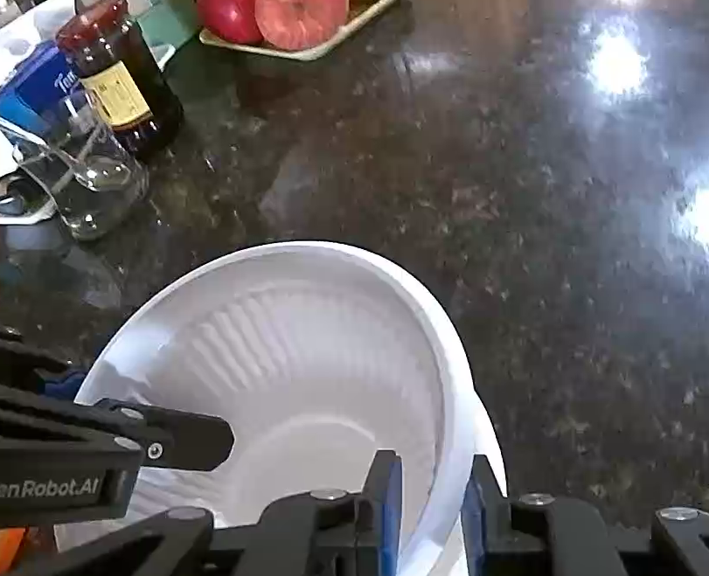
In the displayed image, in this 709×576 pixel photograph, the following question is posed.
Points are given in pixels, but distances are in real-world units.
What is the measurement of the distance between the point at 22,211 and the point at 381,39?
34.1 centimetres

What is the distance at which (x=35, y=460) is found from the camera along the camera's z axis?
125 millimetres

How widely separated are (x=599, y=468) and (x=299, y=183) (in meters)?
0.273

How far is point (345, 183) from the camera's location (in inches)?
16.62

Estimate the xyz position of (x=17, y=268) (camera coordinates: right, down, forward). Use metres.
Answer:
(-0.285, -0.018, 0.498)

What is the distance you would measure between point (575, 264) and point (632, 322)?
0.156 feet

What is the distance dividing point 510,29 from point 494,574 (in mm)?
484

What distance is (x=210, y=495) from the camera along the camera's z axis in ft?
0.637

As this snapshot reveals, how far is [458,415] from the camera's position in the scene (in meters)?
0.132

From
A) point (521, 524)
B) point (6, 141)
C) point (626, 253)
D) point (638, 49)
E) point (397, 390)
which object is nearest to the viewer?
point (521, 524)

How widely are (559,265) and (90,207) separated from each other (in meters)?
0.349

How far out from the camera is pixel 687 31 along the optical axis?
0.425 m

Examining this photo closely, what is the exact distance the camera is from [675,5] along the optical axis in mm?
453

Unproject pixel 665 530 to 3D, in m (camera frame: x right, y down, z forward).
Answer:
(0.041, 0.033, 0.077)

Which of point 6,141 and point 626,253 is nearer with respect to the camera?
point 626,253

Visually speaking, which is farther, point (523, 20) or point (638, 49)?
point (523, 20)

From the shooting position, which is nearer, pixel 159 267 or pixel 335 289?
pixel 335 289

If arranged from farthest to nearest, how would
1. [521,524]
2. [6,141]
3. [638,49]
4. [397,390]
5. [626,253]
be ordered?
[6,141]
[638,49]
[626,253]
[397,390]
[521,524]

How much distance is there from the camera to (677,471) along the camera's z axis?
0.240 metres

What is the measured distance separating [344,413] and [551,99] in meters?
0.308

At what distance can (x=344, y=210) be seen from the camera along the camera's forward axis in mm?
406

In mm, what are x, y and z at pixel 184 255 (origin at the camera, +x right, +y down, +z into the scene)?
(-115, -22, 429)

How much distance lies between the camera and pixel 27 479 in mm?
123
